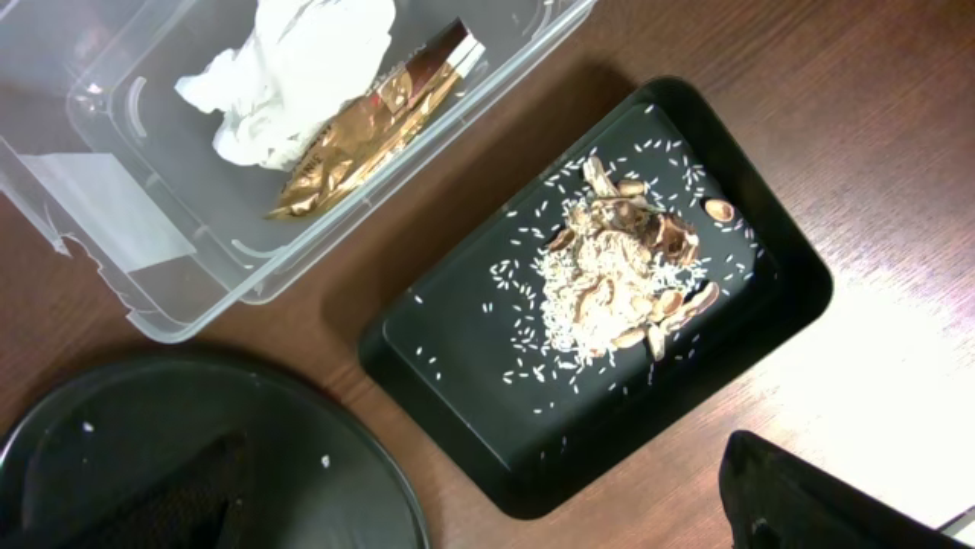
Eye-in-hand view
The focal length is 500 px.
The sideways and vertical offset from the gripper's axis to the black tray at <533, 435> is 38 millimeters right and 202 millimeters down.
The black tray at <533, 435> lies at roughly 382 millimeters from the camera.
